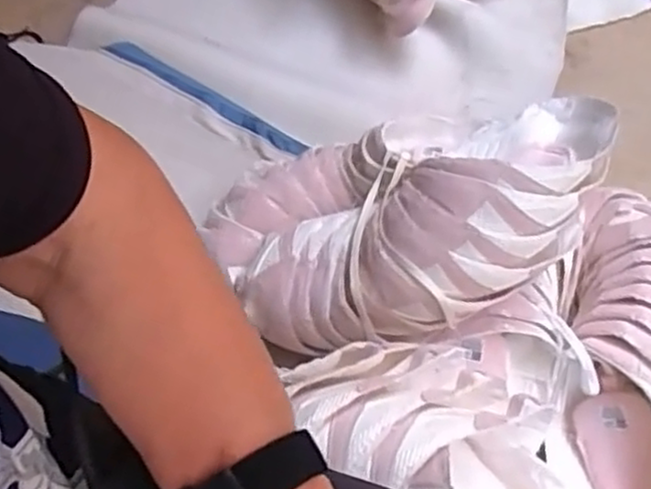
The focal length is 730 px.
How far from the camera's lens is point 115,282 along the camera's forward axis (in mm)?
294

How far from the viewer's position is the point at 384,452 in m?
0.51

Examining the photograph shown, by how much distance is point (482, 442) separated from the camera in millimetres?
579

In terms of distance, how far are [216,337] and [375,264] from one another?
378 millimetres

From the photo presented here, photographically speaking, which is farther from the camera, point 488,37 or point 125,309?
point 488,37

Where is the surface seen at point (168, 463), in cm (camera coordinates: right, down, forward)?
(-6.2, 8.6, 29.9)

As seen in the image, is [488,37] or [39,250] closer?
[39,250]

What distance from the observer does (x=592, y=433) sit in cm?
75.4

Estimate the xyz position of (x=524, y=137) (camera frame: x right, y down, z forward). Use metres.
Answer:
(0.207, -0.112, 0.750)

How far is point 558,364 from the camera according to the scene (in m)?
0.75

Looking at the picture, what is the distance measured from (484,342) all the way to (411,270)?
162mm

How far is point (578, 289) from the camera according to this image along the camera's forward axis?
2.762 feet

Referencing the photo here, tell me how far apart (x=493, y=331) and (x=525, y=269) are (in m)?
0.10

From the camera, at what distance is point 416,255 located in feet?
2.14

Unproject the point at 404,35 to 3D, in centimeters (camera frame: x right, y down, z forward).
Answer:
(13.0, -34.4, 117.5)

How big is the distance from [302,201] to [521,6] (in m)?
0.67

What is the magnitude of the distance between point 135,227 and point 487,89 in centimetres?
93.3

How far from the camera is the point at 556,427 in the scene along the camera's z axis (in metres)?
0.78

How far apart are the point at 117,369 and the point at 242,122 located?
2.581 ft

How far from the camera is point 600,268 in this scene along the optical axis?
0.82 metres

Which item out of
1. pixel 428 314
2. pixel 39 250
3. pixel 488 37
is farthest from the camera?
pixel 488 37

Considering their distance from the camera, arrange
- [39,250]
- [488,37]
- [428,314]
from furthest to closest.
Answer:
1. [488,37]
2. [428,314]
3. [39,250]
